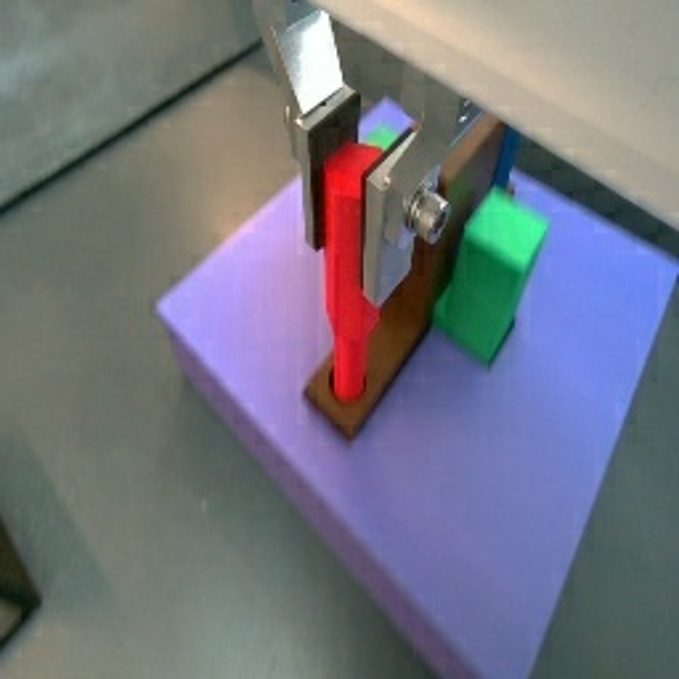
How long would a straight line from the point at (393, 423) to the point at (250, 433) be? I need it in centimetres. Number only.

8

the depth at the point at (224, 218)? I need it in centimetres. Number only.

36

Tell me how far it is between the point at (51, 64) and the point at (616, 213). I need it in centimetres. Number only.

51

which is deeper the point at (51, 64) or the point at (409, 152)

point at (51, 64)

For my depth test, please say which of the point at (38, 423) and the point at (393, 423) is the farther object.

point at (38, 423)

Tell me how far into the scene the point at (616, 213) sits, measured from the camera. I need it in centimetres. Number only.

32

